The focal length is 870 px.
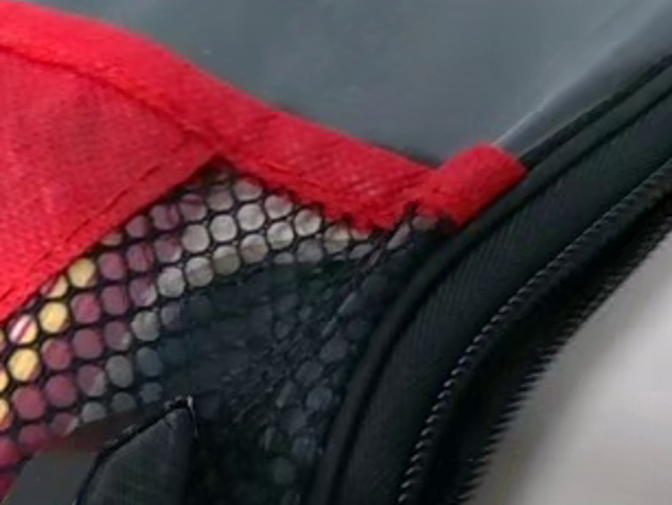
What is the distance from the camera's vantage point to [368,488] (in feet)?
0.290

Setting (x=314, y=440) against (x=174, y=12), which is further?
(x=174, y=12)

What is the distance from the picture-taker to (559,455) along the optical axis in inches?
4.27

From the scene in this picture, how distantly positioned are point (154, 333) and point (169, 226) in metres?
0.017

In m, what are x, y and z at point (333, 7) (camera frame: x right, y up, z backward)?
(0.000, 0.034, -0.127)

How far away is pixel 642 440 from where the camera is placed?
0.107 m

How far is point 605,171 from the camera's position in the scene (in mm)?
99

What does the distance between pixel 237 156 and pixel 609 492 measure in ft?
0.208

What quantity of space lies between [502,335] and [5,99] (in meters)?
0.079

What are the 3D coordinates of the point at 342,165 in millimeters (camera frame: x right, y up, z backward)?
(1, 10, -106)

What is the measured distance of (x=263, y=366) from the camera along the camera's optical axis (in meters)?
0.096

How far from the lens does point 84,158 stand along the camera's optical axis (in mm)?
122

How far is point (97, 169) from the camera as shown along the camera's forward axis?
12.0cm

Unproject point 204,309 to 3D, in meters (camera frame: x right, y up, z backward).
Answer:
(-0.015, -0.007, -0.102)

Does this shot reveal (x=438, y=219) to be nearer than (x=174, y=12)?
Yes

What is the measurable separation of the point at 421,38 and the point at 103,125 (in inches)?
1.78

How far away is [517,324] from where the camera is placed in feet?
0.322

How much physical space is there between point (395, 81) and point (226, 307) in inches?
1.54

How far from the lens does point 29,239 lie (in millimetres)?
117

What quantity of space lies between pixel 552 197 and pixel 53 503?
0.200ft
